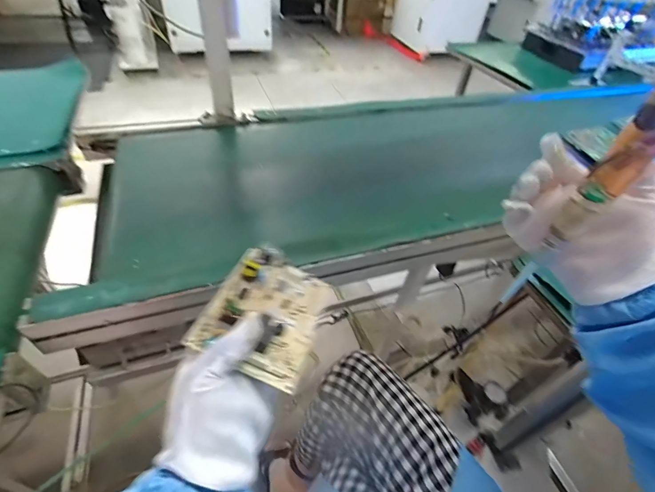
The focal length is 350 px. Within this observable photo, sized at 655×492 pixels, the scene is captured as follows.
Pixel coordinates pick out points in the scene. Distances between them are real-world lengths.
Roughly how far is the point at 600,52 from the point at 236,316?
168.7 cm

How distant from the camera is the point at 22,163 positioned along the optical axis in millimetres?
627

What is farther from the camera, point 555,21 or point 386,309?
point 555,21

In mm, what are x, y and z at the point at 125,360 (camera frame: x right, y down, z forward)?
(-278, 157, 475)

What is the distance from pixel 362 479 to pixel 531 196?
0.452m

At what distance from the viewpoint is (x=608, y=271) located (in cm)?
30.0

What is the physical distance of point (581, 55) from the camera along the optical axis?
4.246 feet

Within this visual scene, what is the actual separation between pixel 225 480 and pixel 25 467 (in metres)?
1.260

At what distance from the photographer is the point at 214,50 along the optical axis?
2.151 feet

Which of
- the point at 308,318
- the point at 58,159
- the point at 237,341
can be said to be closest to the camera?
the point at 237,341

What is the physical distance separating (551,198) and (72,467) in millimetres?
1078

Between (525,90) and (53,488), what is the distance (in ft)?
5.749

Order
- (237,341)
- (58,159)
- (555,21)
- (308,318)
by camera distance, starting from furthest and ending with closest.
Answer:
(555,21) > (58,159) > (308,318) > (237,341)

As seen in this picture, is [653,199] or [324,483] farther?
[324,483]

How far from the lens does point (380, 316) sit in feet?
4.189

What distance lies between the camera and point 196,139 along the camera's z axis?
691 millimetres

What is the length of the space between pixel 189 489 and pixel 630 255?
38.0cm

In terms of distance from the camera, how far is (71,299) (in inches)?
15.73

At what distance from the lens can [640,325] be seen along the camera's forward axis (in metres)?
0.278

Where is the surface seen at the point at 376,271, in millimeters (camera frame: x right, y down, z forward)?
(77, 40, 545)

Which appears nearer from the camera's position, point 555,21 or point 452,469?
point 452,469

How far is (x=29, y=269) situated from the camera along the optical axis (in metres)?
0.493

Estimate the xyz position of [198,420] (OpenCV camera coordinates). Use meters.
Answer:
(-0.088, 0.119, 0.236)
